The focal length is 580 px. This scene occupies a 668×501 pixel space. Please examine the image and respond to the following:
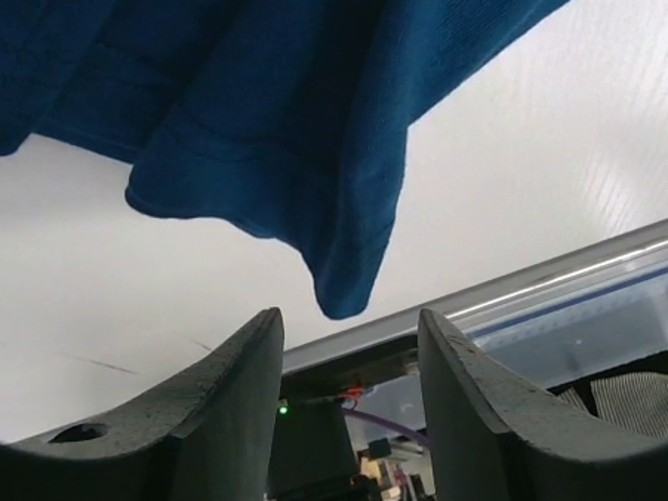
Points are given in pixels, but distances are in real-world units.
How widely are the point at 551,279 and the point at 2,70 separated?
0.976 feet

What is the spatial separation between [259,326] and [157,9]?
0.07 metres

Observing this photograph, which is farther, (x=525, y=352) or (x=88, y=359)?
(x=525, y=352)

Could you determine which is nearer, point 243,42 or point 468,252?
point 243,42

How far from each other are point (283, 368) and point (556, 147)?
0.659 ft

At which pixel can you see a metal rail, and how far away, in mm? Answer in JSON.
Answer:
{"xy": [648, 260], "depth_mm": 356}

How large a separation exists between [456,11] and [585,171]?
14.1 centimetres

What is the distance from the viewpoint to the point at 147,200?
0.425 ft

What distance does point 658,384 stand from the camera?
932 mm

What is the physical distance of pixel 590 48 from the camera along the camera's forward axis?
153 millimetres

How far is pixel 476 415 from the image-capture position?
0.08 metres

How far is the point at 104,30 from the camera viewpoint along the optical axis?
0.10 m

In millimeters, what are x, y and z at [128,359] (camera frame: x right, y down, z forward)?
(-96, 51, 271)

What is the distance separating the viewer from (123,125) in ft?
0.41

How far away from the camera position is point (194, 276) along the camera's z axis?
0.21m

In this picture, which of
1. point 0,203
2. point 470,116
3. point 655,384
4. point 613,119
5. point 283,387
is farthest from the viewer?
point 655,384

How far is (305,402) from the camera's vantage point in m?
0.38

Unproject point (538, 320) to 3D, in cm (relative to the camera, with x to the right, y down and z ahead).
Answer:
(14.3, 5.1, 41.0)
